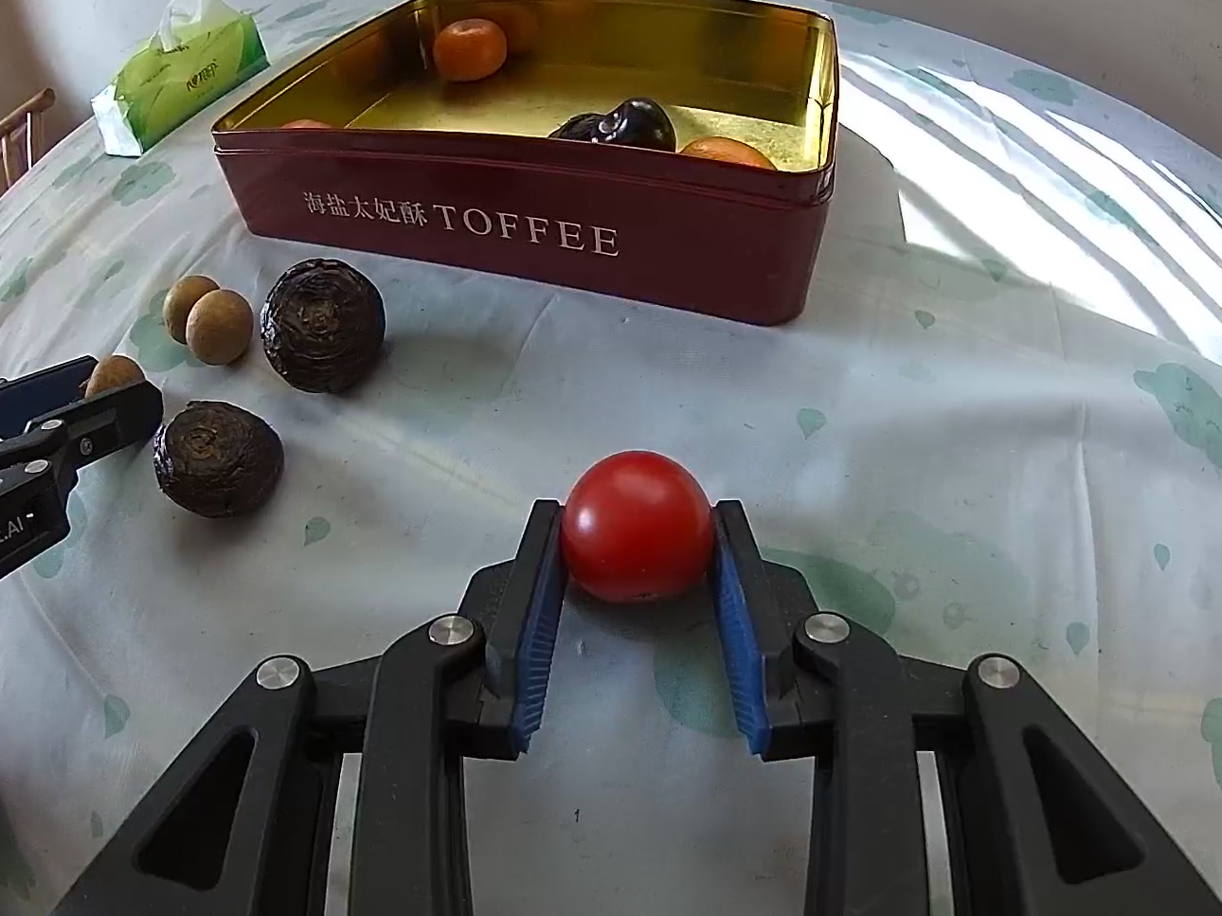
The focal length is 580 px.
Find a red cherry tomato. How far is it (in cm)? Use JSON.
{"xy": [637, 525], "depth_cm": 10.3}
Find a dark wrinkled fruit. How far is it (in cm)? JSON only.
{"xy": [320, 315], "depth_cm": 14.4}
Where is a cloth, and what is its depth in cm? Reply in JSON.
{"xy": [1073, 414], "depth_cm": 14.7}
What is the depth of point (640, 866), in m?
0.08
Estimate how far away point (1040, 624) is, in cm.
10.8
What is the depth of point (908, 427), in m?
0.15
